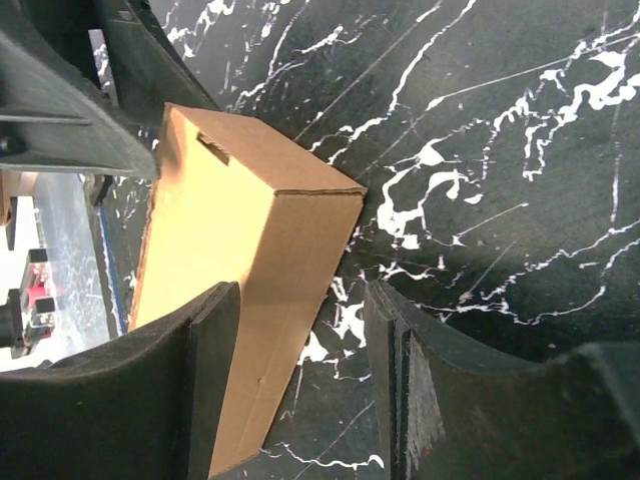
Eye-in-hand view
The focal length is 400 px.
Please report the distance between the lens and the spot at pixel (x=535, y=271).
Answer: 12.4 cm from the camera.
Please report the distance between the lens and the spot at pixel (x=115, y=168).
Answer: 18.1 cm from the camera.
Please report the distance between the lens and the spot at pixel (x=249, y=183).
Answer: 14.6 cm from the camera.
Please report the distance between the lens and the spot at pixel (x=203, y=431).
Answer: 10.8 cm from the camera.
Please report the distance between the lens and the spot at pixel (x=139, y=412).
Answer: 7.2 cm from the camera.
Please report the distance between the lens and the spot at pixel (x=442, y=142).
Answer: 14.5 cm from the camera.
